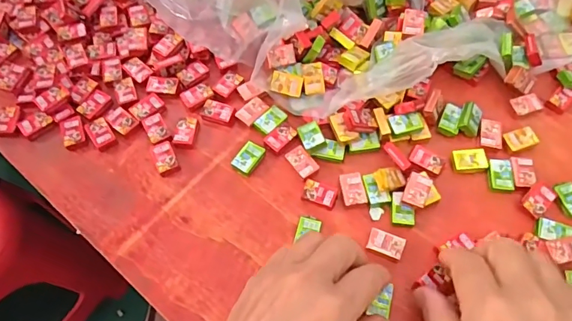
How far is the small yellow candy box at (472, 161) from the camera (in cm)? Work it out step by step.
Opposite edges: (452, 162), (487, 159)
Actual size ≈ 2.8 cm
Size in pixels = √((487 − 452)² + (162 − 159)²) = 35 px
Focal length ≈ 450 px
Distance from the camera = focal length × actual size / size in pixels = 450 × 2.8 / 35 = 36.0 cm
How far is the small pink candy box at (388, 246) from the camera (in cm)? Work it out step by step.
Opposite edges: (368, 237), (403, 250)
Actual size ≈ 2.7 cm
Size in pixels = √((403 − 368)² + (250 − 237)²) = 37 px
Distance from the camera = focal length × actual size / size in pixels = 450 × 2.7 / 37 = 32.8 cm
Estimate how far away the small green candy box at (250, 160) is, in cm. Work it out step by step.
Opposite edges: (258, 144), (237, 171)
Actual size ≈ 2.7 cm
Size in pixels = √((258 − 237)² + (171 − 144)²) = 34 px
Distance from the camera = focal length × actual size / size in pixels = 450 × 2.7 / 34 = 35.7 cm
